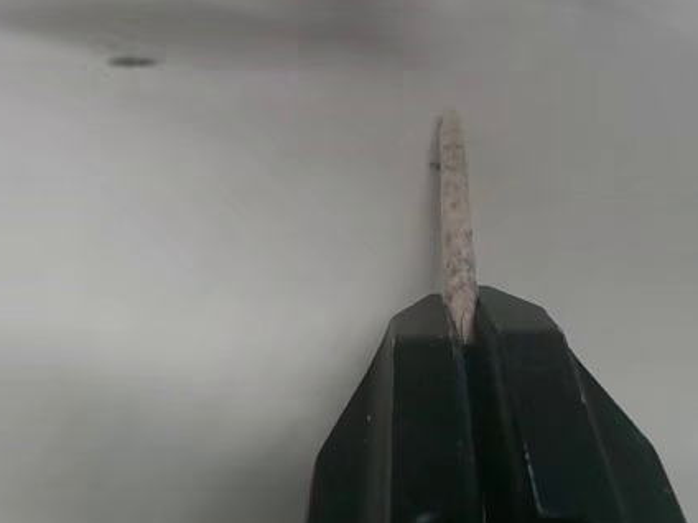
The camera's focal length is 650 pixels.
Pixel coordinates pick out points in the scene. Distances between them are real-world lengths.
Euclidean point (471,454)–point (89,323)	0.06 m.
farther from lens, point (521,387) or point (109,425)	Point (109,425).
point (544,428) distance to camera	0.06 m.
point (129,45) depth	0.13 m.
point (377,282) distance from lens	0.10 m.
lens-to-point (471,454) distance	0.06 m.
